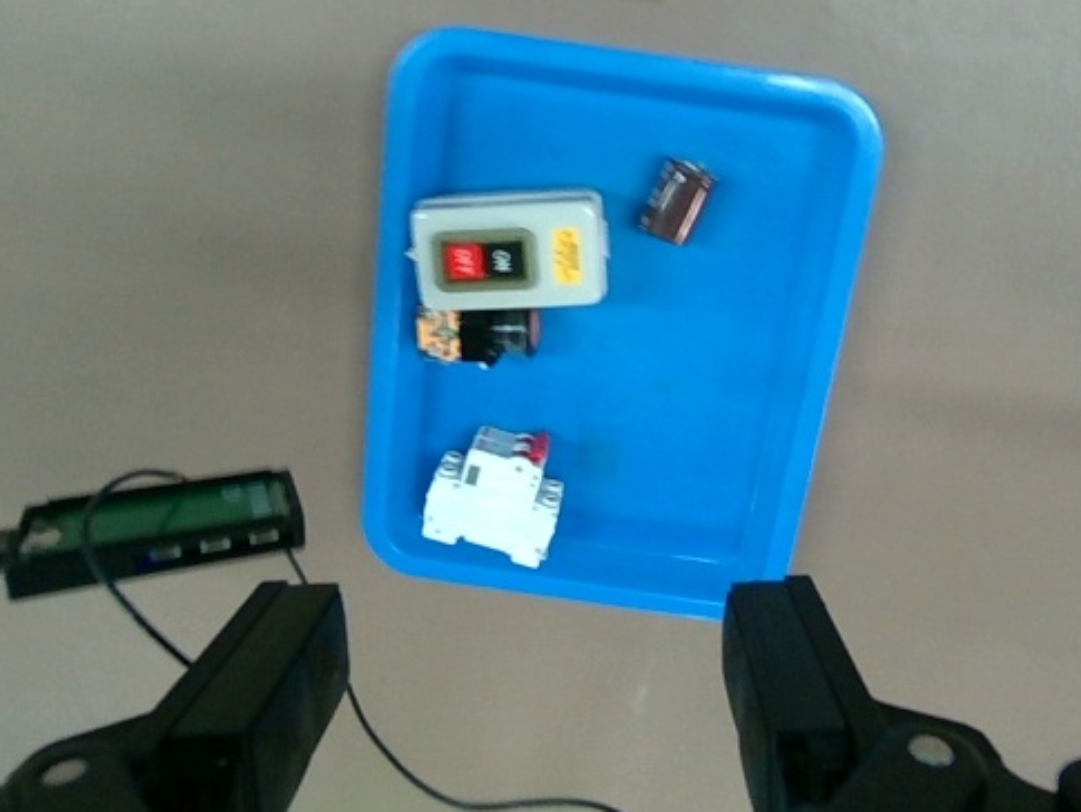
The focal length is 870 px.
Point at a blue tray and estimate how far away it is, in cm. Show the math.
Position in the image: (676, 391)
Edges: (569, 596), (644, 55)
Span in the image = √((644 − 569)² + (596 − 55)²) = 546 px
Real span ≈ 32.8 cm
Distance from the camera = focal length × real span ÷ span in the image = 870 × 32.8 ÷ 546 = 52.3 cm
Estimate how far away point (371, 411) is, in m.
0.51
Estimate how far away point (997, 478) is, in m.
0.54
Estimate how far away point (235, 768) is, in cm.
11.7
